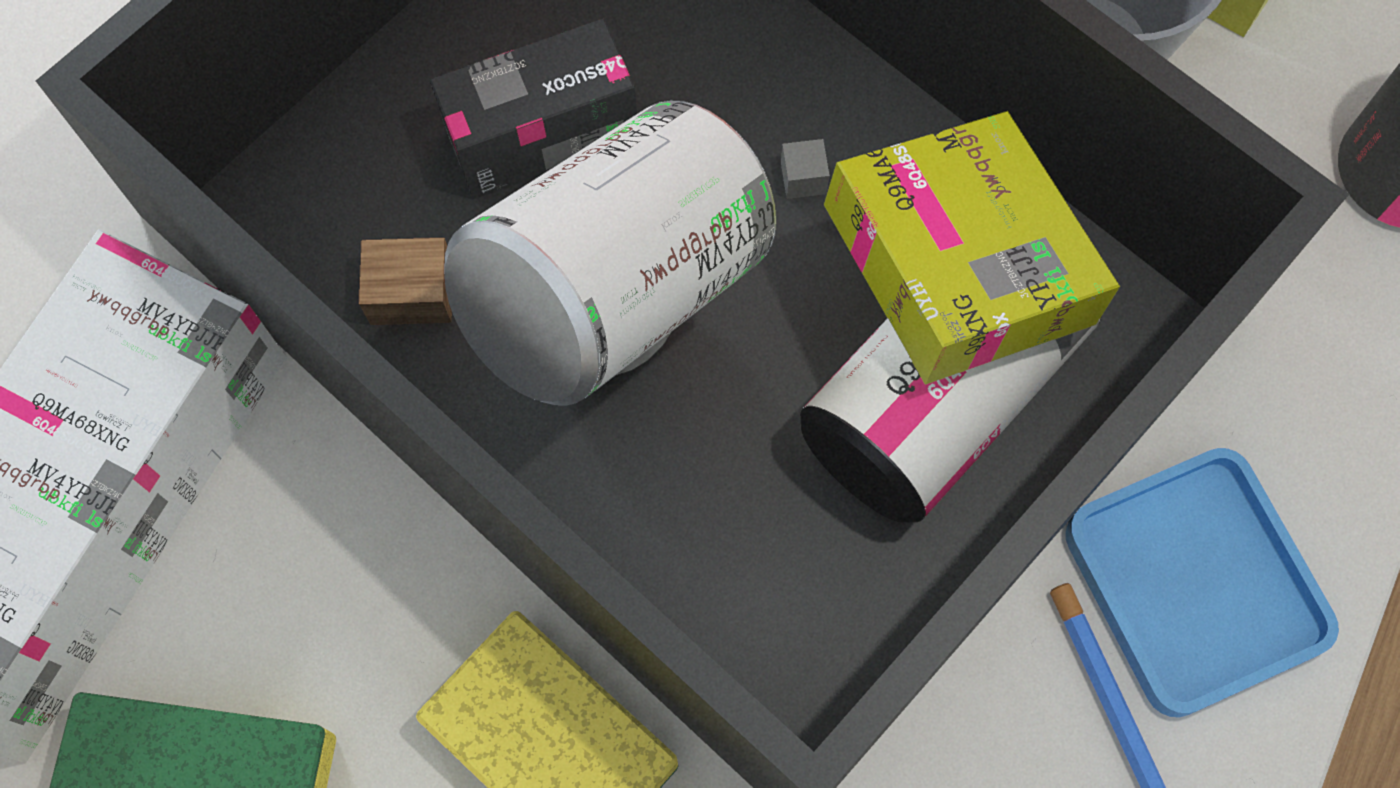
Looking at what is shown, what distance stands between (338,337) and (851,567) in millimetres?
234

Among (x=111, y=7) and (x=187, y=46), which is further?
(x=111, y=7)

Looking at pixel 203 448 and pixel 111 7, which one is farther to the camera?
pixel 111 7

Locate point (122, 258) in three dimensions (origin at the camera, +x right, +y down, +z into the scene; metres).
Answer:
(-0.235, -0.055, 0.655)

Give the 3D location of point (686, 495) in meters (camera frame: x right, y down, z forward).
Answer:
(-0.006, 0.043, 0.683)

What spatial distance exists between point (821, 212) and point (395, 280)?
7.56 inches

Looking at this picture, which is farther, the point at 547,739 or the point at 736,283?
the point at 736,283

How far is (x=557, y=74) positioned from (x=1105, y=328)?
0.264 metres

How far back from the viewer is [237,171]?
0.735m

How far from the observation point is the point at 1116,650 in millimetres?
663

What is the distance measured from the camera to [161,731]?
62.9 centimetres

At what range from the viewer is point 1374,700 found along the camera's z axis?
151.4cm

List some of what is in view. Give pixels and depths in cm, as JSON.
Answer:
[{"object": "can", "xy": [609, 251], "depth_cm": 55.1}, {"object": "sponge", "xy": [540, 719], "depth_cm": 63.1}]

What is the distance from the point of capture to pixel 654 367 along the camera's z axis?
2.304ft

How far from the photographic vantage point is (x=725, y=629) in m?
0.664

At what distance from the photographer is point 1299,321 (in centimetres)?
71.0

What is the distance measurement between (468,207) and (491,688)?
223mm

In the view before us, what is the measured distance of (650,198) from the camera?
1.861 ft
